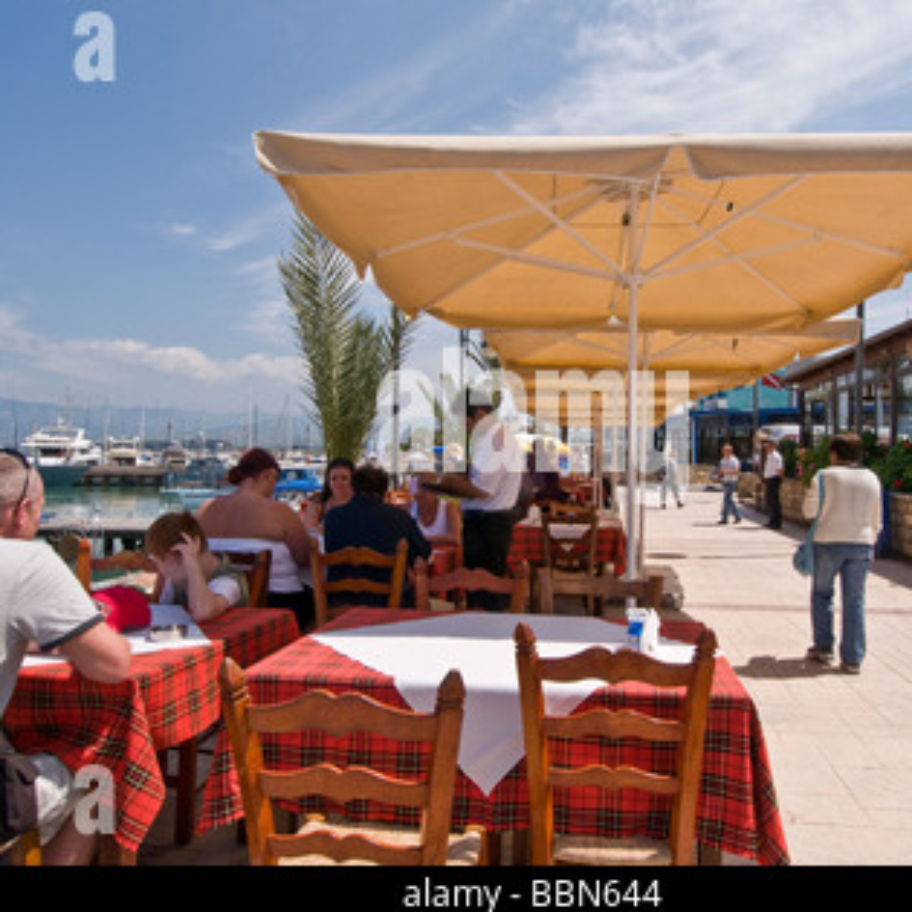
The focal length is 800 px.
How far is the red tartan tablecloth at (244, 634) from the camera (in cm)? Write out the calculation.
Edges: (223, 651), (295, 614)
Actual size ≈ 29.2 cm
Size in the image = √((295 - 223)² + (651 - 614)²) = 81 px
Distance from the camera = focal length × actual size / size in the image = 800 × 29.2 / 81 = 288.4 cm
